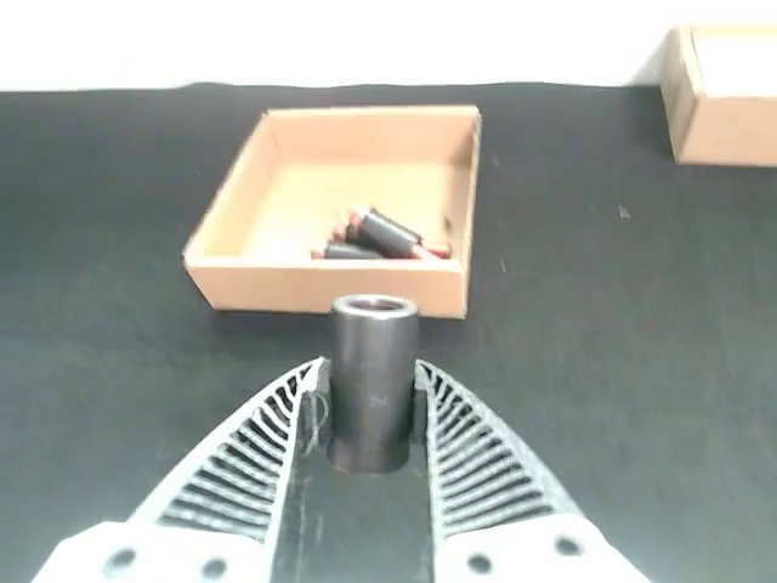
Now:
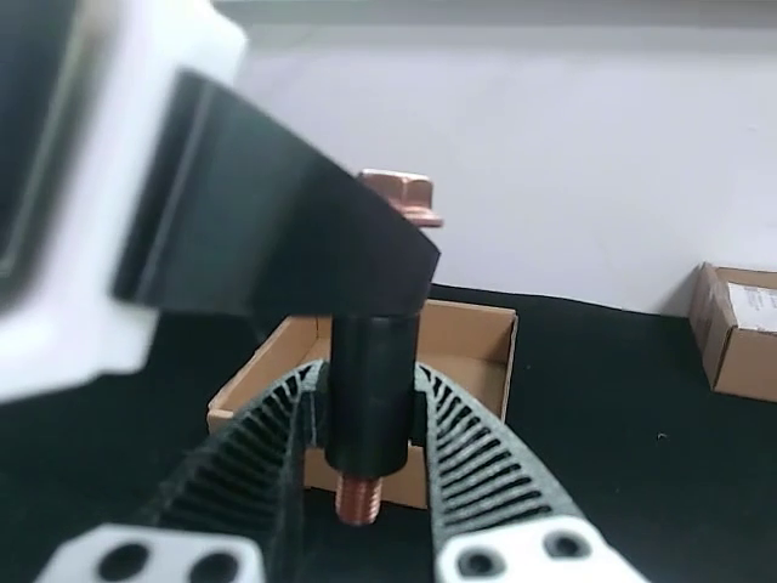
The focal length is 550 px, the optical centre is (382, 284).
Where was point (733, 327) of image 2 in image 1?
[700, 94]
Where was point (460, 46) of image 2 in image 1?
out of view
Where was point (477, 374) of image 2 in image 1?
[441, 178]
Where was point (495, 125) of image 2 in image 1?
out of view
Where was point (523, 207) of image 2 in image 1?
out of view
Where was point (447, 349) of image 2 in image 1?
[408, 155]
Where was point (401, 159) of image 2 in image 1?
out of view
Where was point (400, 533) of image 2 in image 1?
hidden
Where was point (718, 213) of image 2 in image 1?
out of view
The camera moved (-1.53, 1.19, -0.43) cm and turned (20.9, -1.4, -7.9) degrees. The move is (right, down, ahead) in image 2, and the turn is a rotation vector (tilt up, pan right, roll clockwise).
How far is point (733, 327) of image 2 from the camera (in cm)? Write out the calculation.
Same point in image 1: (700, 94)
Lens distortion: small
Corrected for the turn = (700, 94) rotated by (-20.9, 1.4, 7.9) degrees = (713, 344)
Shift in x = 713 - 733 = -20 px
Pixels from centre = 713 - 382 = 331 px
Depth = (focal length × move right - pixels from centre × move ahead) / shift = (550 × (-1.53) - 331 × (-0.43)) / (-20) = (-841.5 - (-142.33)) / (-20) = -699.17 / (-20) = 35.0 cm
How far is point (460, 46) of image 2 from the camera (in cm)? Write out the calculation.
Same point in image 1: out of view, so can't triangulate
Estimated depth ≈ 44.3 cm
